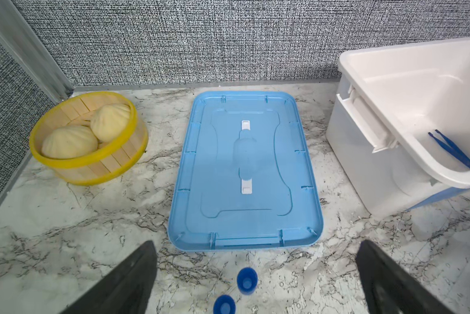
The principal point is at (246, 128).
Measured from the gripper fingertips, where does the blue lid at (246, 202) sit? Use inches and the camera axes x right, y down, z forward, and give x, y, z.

(-0.6, 2.2, 10.1)

